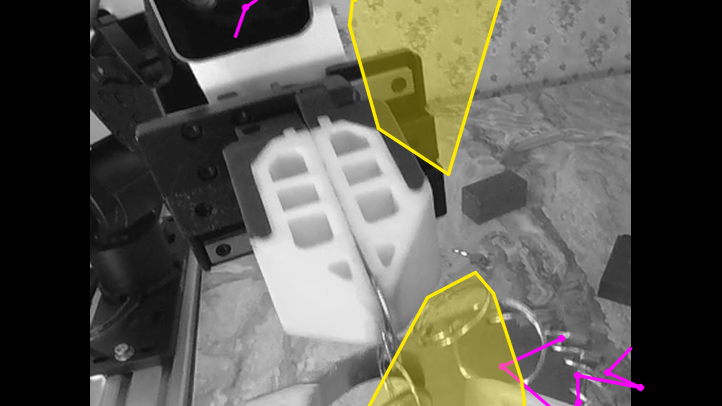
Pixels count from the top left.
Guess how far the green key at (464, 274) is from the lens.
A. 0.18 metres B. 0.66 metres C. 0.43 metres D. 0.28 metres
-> C.
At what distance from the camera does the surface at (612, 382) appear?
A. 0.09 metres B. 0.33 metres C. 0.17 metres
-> B.
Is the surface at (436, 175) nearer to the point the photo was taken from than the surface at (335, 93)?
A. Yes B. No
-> B.
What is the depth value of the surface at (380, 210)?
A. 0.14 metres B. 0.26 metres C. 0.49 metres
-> A.
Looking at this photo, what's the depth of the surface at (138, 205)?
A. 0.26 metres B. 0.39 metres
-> B.
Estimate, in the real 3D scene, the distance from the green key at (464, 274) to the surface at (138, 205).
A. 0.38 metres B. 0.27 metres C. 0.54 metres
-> B.
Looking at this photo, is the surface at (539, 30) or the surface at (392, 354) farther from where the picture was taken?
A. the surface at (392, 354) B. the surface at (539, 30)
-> B.
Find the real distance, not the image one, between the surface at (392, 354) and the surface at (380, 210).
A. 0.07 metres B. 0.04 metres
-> B.
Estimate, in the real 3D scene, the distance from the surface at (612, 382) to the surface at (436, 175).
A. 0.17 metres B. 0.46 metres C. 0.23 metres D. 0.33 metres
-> C.
